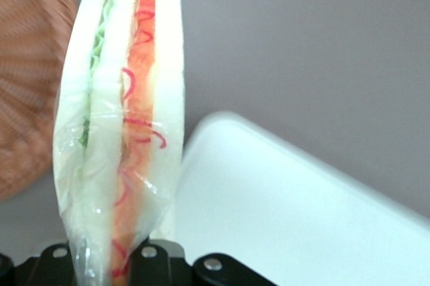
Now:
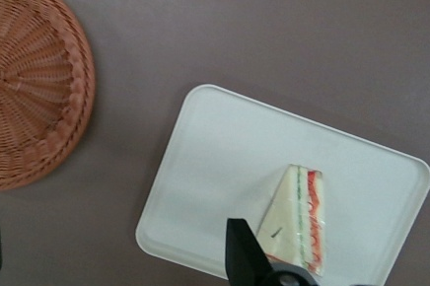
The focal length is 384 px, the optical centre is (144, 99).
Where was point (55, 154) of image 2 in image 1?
[20, 175]
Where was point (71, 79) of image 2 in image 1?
[55, 79]
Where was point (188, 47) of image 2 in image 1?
[213, 65]
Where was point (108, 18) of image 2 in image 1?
hidden
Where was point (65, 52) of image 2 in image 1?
[54, 43]
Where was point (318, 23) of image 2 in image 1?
[381, 62]
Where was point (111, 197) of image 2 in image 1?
hidden
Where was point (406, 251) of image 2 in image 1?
out of view
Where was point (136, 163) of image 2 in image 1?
hidden
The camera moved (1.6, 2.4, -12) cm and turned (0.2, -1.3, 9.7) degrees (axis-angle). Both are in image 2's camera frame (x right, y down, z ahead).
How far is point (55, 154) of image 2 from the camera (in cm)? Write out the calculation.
In image 1: (20, 175)
Lens distortion: small
With the camera's turn undone = (20, 175) rotated by (-0.2, 1.3, -9.7) degrees = (44, 195)
Parallax in y = 195 - 154 = 41 px
Pixels from centre = 195 - 99 = 96 px
Depth = (focal length * move down - pixels from centre * move ahead) / parallax = (384 * 2.4 - 96 * (-12)) / 41 = (921.6 - (-1152)) / 41 = 2073.6 / 41 = 50.6 cm
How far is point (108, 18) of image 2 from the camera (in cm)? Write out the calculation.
In image 1: hidden, so can't triangulate
Estimated depth: about 52.5 cm
